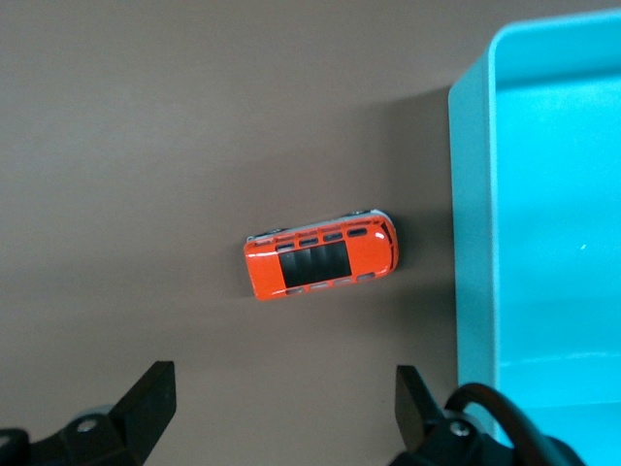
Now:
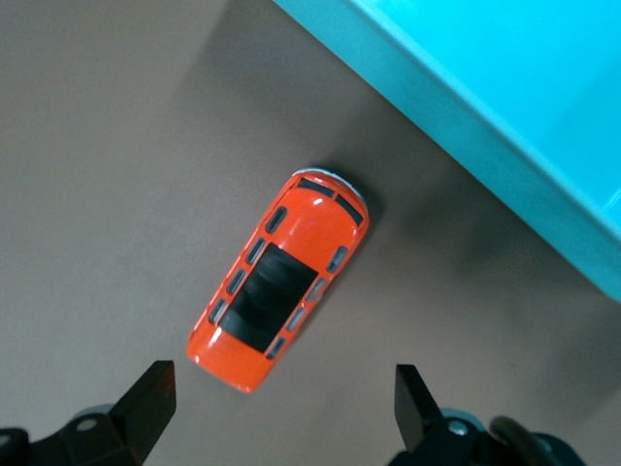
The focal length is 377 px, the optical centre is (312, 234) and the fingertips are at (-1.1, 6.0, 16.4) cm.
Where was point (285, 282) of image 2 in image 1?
[334, 266]
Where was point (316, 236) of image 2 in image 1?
[366, 256]
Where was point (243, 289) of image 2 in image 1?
[309, 249]
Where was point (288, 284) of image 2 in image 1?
[334, 268]
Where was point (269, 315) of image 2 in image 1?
[310, 273]
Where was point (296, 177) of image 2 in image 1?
[381, 218]
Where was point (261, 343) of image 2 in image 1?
[291, 282]
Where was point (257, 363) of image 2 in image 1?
[277, 288]
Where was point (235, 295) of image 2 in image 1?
[302, 248]
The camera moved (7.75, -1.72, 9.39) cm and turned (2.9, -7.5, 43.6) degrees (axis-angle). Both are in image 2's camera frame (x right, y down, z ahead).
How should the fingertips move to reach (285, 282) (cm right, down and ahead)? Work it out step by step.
Match in image 1: (334, 266)
Lens distortion: small
With the camera's turn undone = (334, 266) rotated by (-2.9, 7.5, -43.6) degrees = (403, 242)
Disparity in x = 403 - 285 = 118 px
Pixels from centre = 403 - 312 = 91 px
Depth = (focal length * move right - pixels from centre * move ahead) / disparity = (377 * 7.75 - 91 * 9.39) / 118 = (2921.75 - 854.49) / 118 = 2067.26 / 118 = 17.5 cm
Right of the camera = (x - centre x) * depth / focal length = (285 - 312) * 17.5 / 377 = -1.3 cm
Down from the camera = (y - centre y) * depth / focal length = (282 - 234) * 17.5 / 377 = 2.2 cm
Offset = (right, down, depth) - fingertips = (-1.3, 2.2, 17.5) - (-1.1, 6.0, 16.4) = (-0.2, -3.8, 1.1) cm
Between the fingers? no
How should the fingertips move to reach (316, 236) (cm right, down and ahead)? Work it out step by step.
Match in image 1: (366, 256)
Lens distortion: small
With the camera's turn undone = (366, 256) rotated by (-2.9, 7.5, -43.6) degrees = (420, 211)
Disparity in x = 420 - 316 = 104 px
Pixels from centre = 420 - 312 = 108 px
Depth = (focal length * move right - pixels from centre * move ahead) / disparity = (377 * 7.75 - 108 * 9.39) / 104 = (2921.75 - 1014.12) / 104 = 1907.63 / 104 = 18.3 cm
Right of the camera = (x - centre x) * depth / focal length = (316 - 312) * 18.3 / 377 = 0.2 cm
Down from the camera = (y - centre y) * depth / focal length = (236 - 234) * 18.3 / 377 = 0.1 cm
Offset = (right, down, depth) - fingertips = (0.2, 0.1, 18.3) - (-1.1, 6.0, 16.4) = (1.3, -5.9, 1.9) cm
Between the fingers? no
